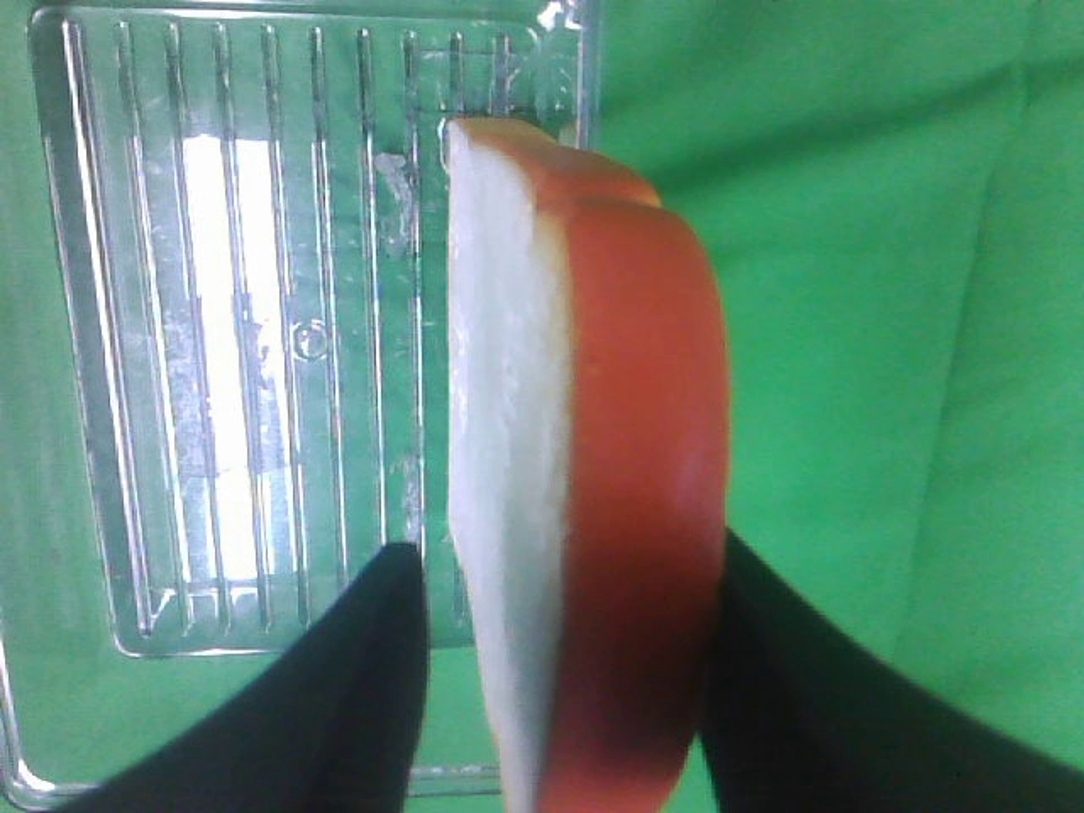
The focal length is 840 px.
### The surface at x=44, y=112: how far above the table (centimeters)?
around 0.0 centimetres

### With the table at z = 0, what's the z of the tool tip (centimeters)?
around 11.7 centimetres

